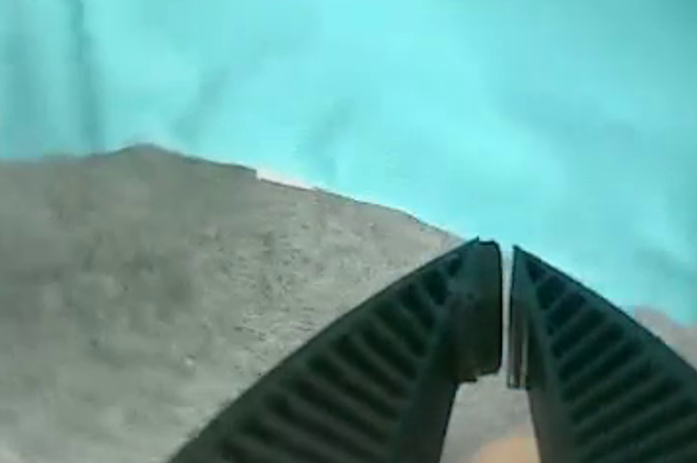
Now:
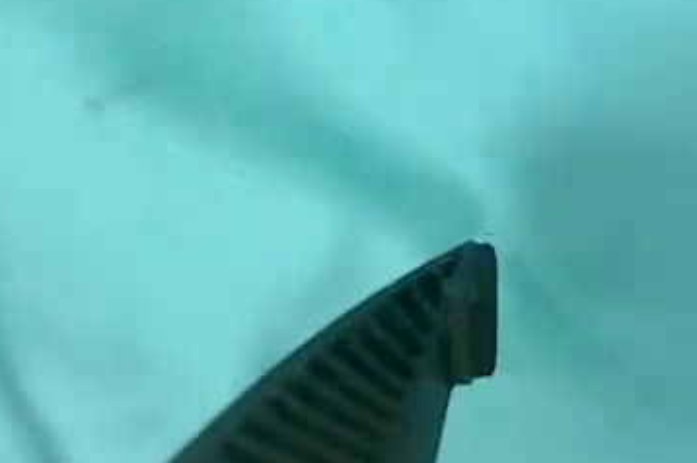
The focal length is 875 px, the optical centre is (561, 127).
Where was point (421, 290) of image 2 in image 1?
on the gripper
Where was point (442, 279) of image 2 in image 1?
on the gripper
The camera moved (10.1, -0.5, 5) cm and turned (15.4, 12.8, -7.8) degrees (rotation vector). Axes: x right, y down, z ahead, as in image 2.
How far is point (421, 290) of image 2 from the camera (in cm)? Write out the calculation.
Match in image 1: it moves with the camera, so can't triangulate
Depth ≈ 11.9 cm
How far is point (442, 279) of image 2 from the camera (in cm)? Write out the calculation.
Match in image 1: it moves with the camera, so can't triangulate
Depth ≈ 12.2 cm
